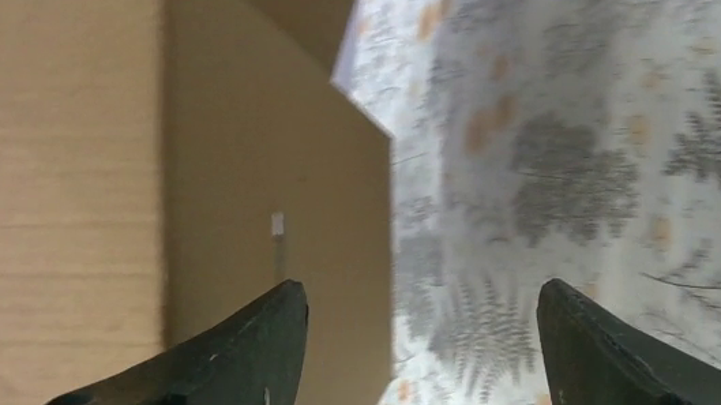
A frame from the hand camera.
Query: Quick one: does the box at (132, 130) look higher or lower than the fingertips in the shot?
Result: higher
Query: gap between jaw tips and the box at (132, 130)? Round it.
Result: 0.08 m
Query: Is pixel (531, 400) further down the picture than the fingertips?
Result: yes
